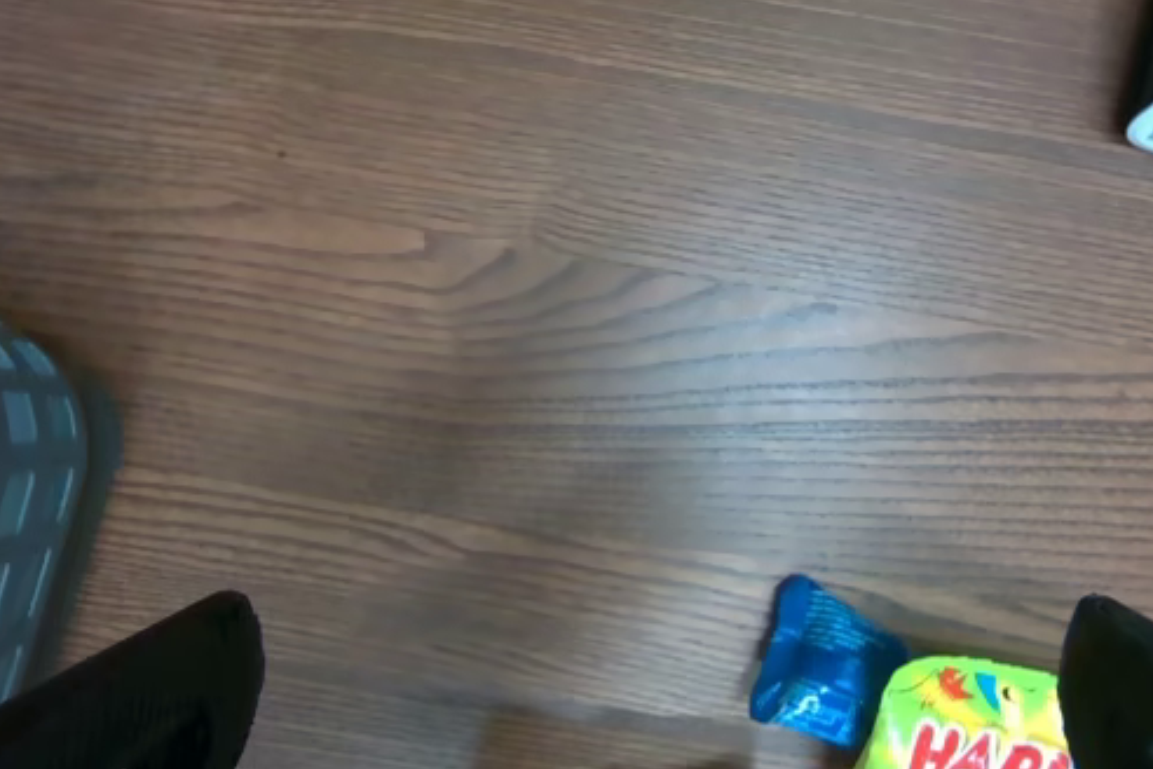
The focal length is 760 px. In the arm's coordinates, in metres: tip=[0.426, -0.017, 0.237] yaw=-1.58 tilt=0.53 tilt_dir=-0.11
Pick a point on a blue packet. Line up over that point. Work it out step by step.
Blue packet: at (833, 657)
Spot straight below the gripper: (615, 484)
Offset right in the image: about 0.090 m
Offset up in the image: about -0.069 m
Image right, in the arm's axes = (cos(yaw), sin(yaw)) = (cos(-1.58), sin(-1.58)) = (-0.009, -1.000)
Image up, in the arm's axes = (-sin(yaw), cos(yaw)) = (1.000, -0.009)
Move = offset right * image right + offset up * image up = 0.090 * (-0.009, -1.000) + (-0.069) * (1.000, -0.009) = (-0.070, -0.089) m
New position = tip + move = (0.426, -0.017) + (-0.070, -0.089) = (0.356, -0.106) m
Distance to move = sqrt((-0.070)^2 + (-0.089)^2) = 0.113 m
Lined up to begin with (within 0.02 m)? 0.113 >= 0.02, so no
